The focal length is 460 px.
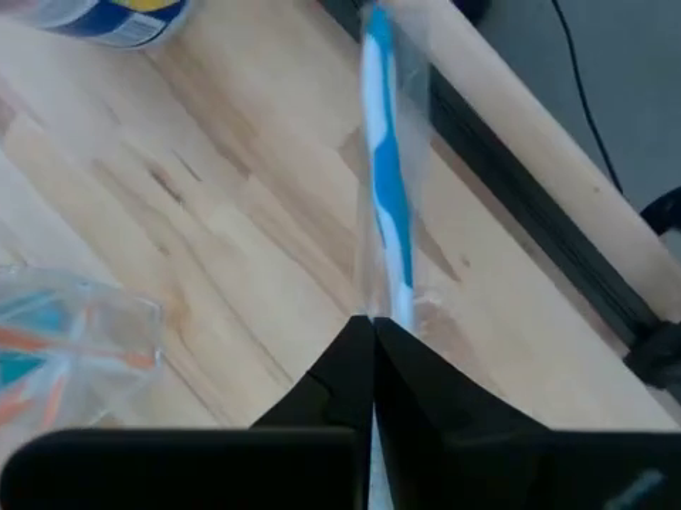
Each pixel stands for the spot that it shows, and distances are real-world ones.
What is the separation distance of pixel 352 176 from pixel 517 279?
0.110 meters

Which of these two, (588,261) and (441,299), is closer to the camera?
(588,261)

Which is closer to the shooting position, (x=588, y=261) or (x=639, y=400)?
(x=588, y=261)

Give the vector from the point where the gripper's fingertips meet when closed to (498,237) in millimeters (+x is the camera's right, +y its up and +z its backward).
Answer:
(80, 29, -148)

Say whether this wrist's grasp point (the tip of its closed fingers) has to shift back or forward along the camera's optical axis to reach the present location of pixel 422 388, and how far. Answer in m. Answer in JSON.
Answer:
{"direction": "back", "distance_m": 0.040}

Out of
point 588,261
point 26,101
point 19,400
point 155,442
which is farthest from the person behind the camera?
point 19,400

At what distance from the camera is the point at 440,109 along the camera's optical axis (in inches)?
9.46

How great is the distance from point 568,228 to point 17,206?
366mm

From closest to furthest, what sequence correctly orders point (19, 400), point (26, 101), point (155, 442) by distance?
point (155, 442) → point (26, 101) → point (19, 400)

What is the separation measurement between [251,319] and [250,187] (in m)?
0.088

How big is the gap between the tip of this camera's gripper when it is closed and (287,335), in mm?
201

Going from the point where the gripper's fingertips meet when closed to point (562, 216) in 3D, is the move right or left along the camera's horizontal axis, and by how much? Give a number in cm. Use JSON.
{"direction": "right", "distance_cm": 10.4}

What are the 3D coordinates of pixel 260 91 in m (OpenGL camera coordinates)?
(-0.047, 0.096, -0.269)

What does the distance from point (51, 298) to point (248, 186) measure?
18.9 centimetres

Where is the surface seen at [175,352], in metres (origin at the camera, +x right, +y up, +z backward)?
(-0.119, -0.070, -0.327)

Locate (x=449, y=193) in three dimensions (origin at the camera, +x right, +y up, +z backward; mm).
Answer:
(60, 34, -258)

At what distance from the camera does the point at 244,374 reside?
0.317m

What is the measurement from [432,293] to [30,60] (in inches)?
11.94

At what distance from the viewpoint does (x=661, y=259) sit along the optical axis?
23.4 centimetres

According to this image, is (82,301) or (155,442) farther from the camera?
(82,301)

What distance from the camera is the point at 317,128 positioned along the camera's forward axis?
266mm

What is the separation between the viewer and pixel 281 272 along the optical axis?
29.3 cm

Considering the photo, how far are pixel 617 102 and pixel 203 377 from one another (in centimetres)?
97.9

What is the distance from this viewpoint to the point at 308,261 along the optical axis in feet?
0.941

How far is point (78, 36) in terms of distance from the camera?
23.2 centimetres

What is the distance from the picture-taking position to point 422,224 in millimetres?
265

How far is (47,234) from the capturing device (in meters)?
0.330
